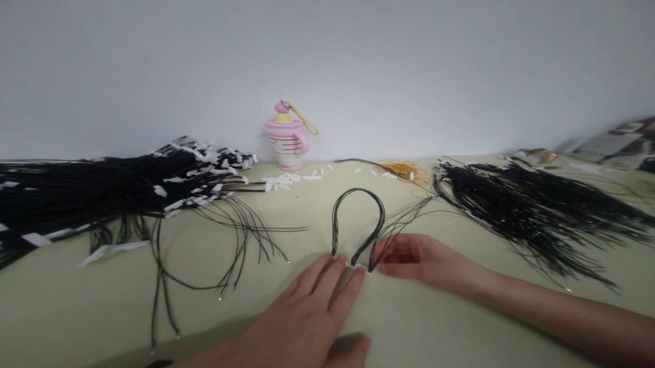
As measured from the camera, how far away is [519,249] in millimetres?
236

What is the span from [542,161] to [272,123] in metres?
1.020

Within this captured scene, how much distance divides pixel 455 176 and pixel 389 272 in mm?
431

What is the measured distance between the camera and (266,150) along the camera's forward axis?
545 millimetres

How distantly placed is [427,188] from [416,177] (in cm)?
6.6

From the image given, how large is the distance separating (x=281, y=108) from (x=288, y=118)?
33 mm

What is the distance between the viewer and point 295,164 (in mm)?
482

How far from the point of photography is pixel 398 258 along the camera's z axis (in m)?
0.219

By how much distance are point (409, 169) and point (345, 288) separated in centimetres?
46.4

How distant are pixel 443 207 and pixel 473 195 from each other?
11.7 cm

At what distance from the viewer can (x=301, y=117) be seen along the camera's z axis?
16.10 inches

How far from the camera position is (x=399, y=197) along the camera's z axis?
378mm

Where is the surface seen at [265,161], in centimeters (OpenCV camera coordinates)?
(-19.7, -9.7, 55.6)

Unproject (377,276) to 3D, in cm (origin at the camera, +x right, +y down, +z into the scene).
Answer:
(6.6, 16.0, 20.9)

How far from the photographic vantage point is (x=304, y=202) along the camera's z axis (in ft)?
1.179

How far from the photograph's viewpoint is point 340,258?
223 millimetres

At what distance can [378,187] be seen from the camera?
41.3 centimetres

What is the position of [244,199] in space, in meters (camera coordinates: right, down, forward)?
(-0.171, 0.044, 0.366)
